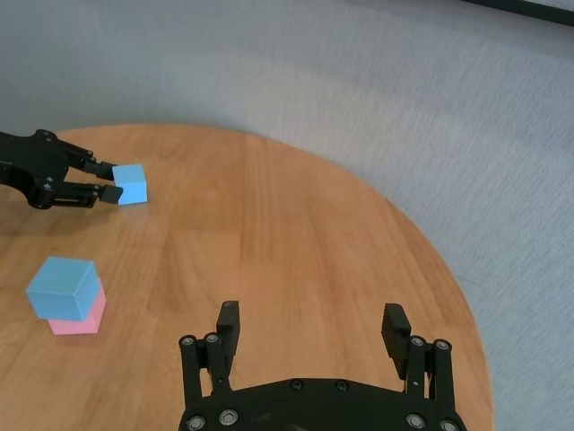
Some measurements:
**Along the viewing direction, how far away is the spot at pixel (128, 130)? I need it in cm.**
Estimated at 51.7 cm.

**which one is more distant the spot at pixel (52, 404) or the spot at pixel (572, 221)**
The spot at pixel (572, 221) is more distant.

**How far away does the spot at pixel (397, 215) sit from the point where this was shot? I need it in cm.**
Maybe 45.8 cm.

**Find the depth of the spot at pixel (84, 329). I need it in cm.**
26.2 cm or so.

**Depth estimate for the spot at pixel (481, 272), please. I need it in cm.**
Close to 53.9 cm.

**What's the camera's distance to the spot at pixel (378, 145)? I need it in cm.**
50.5 cm or so.

